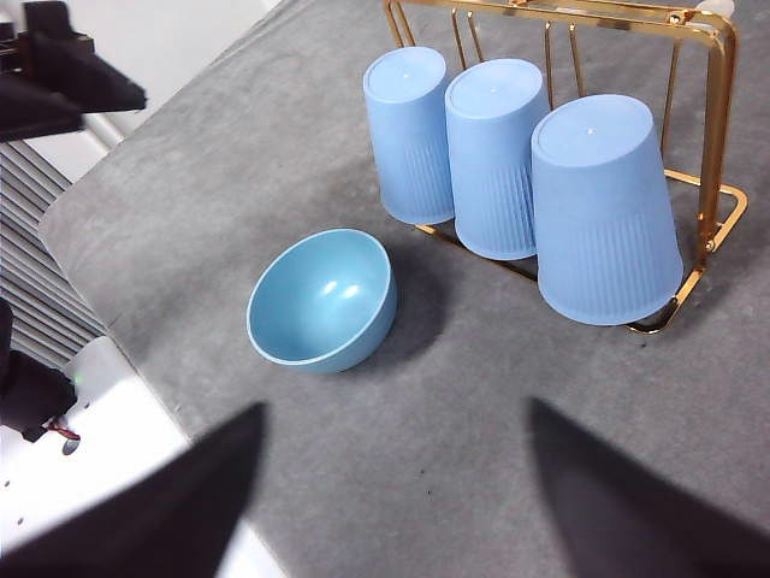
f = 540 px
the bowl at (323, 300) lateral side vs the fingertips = left
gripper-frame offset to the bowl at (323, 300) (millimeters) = 61 to the left, 103 down, 317 forward
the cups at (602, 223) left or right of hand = right
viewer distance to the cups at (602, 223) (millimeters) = 270
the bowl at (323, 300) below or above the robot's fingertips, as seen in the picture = above
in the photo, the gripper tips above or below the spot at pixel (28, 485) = above
